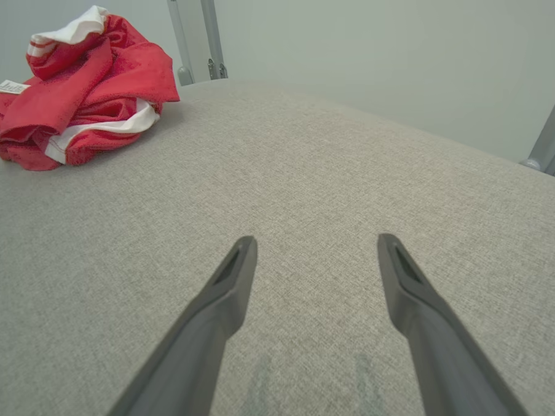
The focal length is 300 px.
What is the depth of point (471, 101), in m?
0.578
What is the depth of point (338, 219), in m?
0.224
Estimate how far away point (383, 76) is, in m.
0.678
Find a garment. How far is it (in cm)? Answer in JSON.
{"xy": [97, 94], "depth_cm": 29.5}
